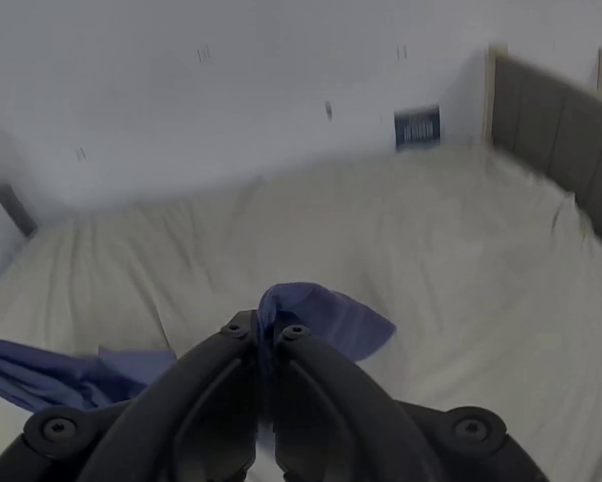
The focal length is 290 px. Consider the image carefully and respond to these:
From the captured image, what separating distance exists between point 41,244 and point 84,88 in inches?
26.63

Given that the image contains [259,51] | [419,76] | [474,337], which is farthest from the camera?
[419,76]

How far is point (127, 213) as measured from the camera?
931 millimetres

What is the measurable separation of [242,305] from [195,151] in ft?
2.038

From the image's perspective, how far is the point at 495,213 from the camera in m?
0.591

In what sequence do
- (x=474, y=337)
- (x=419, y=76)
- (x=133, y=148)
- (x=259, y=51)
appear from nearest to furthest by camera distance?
(x=474, y=337) < (x=259, y=51) < (x=419, y=76) < (x=133, y=148)

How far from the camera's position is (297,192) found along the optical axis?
2.733 feet

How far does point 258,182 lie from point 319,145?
246 mm

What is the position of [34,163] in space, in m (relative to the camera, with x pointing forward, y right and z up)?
(0.883, -1.197, 0.296)

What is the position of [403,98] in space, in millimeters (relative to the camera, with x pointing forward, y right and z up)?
(848, 357, 458)

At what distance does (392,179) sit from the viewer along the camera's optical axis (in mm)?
788

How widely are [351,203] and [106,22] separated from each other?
0.955 m

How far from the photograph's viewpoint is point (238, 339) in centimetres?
9.4

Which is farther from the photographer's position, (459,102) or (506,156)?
(459,102)

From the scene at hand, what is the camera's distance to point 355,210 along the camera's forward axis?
0.728 metres

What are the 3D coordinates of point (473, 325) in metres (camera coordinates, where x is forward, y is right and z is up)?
(0.442, 0.299, -0.157)

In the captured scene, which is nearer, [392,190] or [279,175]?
[392,190]

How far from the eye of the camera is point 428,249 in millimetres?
584

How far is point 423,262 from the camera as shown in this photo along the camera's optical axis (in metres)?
0.566

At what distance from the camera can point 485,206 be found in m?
0.617

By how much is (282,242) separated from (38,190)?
1270mm

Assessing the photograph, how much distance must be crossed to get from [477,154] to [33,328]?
1.418 m

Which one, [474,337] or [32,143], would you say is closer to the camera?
[474,337]
